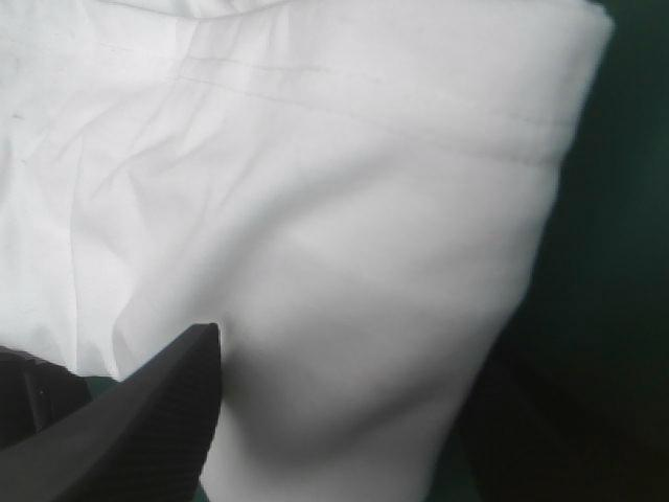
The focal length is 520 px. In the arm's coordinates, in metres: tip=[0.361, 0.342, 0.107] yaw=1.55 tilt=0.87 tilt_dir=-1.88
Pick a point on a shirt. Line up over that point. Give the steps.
Shirt: at (345, 209)
Where the gripper would land: (339, 362)
Offset right in the picture: about 0.012 m
Offset up in the picture: about 0.038 m
Picture right, in the arm's axes = (cos(yaw), sin(yaw)) = (cos(1.55), sin(1.55)) = (0.021, 1.000)
Picture up, in the arm's axes = (-sin(yaw), cos(yaw)) = (-1.000, 0.021)
Move = offset right * picture right + offset up * picture up = 0.012 * (0.021, 1.000) + 0.038 * (-1.000, 0.021) = (-0.038, 0.013) m
Target = tip + move = (0.361, 0.342) + (-0.038, 0.013) = (0.323, 0.355) m
Distance to move = sqrt((-0.038)^2 + 0.013^2) = 0.040 m
Lined up before the move (within 0.02 m)? 0.040 >= 0.02, so no
